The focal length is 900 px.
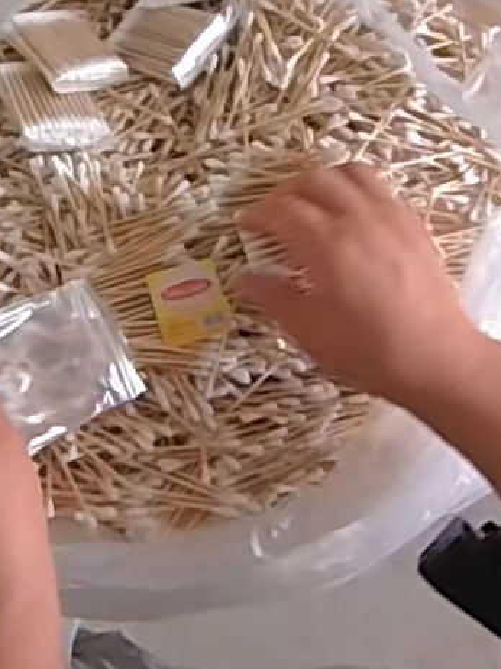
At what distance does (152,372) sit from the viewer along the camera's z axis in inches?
19.95

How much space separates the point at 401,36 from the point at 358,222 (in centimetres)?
18.9

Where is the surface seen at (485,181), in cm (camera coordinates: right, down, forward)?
(14.9, -9.8, 57.3)

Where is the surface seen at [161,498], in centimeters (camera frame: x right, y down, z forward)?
(-4.9, 8.8, 49.6)

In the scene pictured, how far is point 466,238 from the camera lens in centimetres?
55.6

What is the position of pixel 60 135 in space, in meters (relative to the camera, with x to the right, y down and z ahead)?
(-0.114, -0.120, 0.527)

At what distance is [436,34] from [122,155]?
0.720ft

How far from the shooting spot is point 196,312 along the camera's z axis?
0.51 meters

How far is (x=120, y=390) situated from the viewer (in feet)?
1.45

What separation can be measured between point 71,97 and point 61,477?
9.07 inches

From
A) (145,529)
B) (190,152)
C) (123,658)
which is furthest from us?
(123,658)

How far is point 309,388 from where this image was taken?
0.52 meters

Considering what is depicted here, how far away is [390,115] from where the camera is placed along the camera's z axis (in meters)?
0.57

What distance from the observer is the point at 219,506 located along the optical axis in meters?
0.50

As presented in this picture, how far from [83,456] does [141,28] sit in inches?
11.24

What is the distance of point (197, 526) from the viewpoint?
507 mm

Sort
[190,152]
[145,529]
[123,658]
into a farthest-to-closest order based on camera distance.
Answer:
[123,658] → [190,152] → [145,529]

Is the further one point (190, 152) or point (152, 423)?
point (190, 152)

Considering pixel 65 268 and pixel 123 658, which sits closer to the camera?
pixel 65 268

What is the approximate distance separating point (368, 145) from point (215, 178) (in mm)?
101

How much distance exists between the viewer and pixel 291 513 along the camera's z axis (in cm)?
44.6
